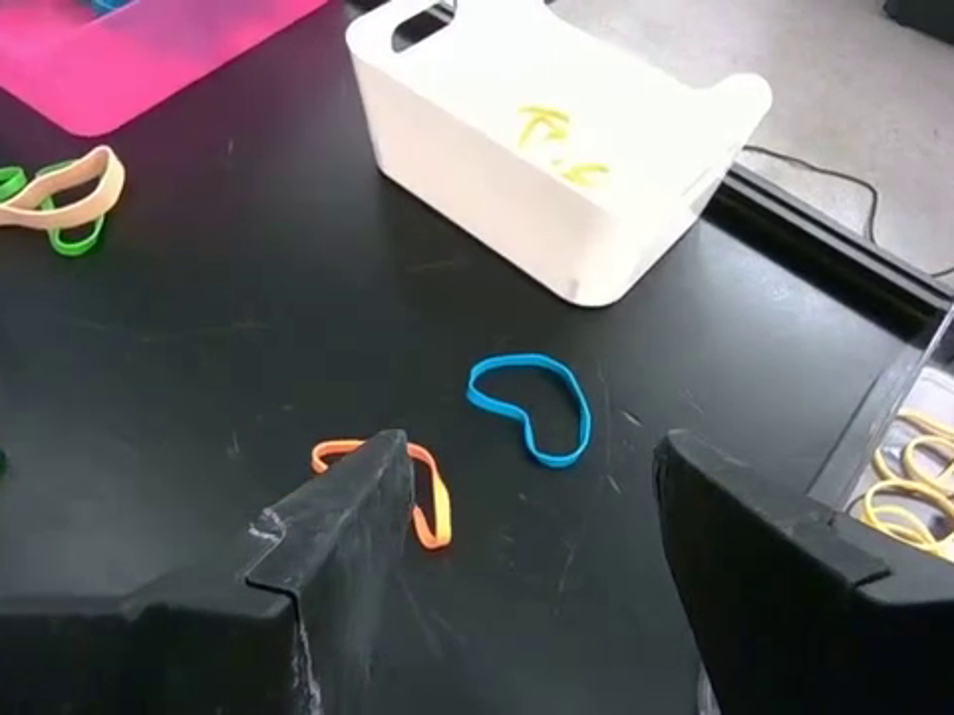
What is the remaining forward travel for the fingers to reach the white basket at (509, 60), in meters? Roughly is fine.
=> around 0.35m
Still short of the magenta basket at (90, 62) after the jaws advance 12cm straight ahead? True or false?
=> true
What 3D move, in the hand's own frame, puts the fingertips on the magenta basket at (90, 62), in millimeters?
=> left 231mm, up 82mm and forward 297mm
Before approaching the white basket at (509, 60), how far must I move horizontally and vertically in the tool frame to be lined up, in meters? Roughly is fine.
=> right 0.01m and up 0.09m
